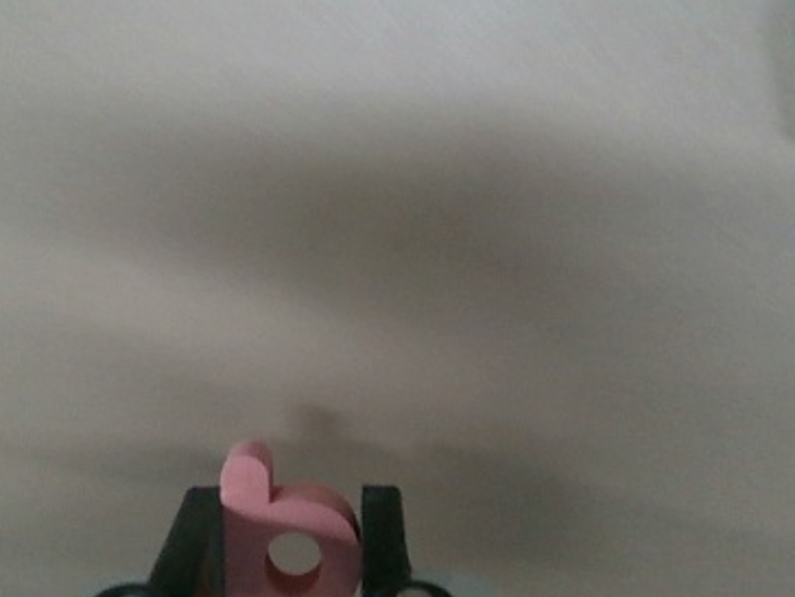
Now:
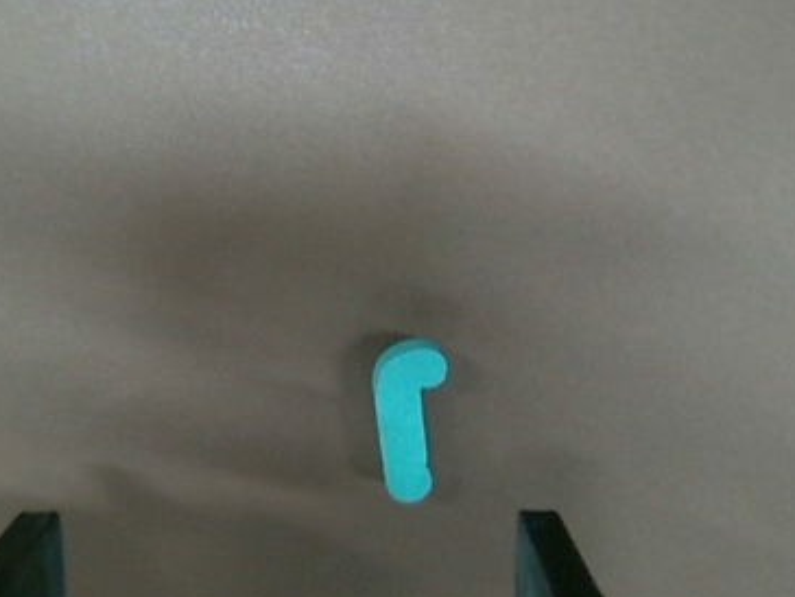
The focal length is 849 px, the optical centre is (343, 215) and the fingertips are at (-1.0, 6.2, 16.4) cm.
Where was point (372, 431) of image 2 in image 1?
out of view
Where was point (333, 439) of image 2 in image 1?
[764, 106]
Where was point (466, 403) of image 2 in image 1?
out of view
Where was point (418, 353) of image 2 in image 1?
out of view
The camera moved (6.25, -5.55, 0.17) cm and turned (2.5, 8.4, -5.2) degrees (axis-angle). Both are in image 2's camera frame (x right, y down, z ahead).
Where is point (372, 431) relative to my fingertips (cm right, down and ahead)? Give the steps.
In image 1: out of view, so can't triangulate
Depth by eye ≈ 18.0 cm
Right of the camera = (x - centre x) × depth / focal length = (372 - 343) × 18.0 / 849 = 0.6 cm
Down from the camera = (y - centre y) × depth / focal length = (431 - 215) × 18.0 / 849 = 4.6 cm
From the fingertips = (right, down, depth) - fingertips = (0.6, 4.6, 18.0) - (-1.0, 6.2, 16.4) = (1.6, -1.6, 1.6) cm
Is that point where the fingertips would close? no
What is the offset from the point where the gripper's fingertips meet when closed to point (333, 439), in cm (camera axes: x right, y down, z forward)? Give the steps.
In image 1: (764, 106)
Lens distortion: small
Corrected for the turn = (764, 106) rotated by (-2.5, -8.4, 5.2) degrees = (623, 179)
Parallax in x = 623 - 333 = 290 px
Pixels from centre = 623 - 343 = 280 px
Depth = (focal length × move right - pixels from centre × move ahead) / parallax = (849 × 6.25 - 280 × 0.17) / 290 = (5306.25 - 47.6) / 290 = 5258.65 / 290 = 18.1 cm
Right of the camera = (x - centre x) × depth / focal length = (333 - 343) × 18.1 / 849 = -0.2 cm
Down from the camera = (y - centre y) × depth / focal length = (439 - 215) × 18.1 / 849 = 4.8 cm
From the fingertips = (right, down, depth) - fingertips = (-0.2, 4.8, 18.1) - (-1.0, 6.2, 16.4) = (0.8, -1.4, 1.7) cm
Is that point where the fingertips would close? no
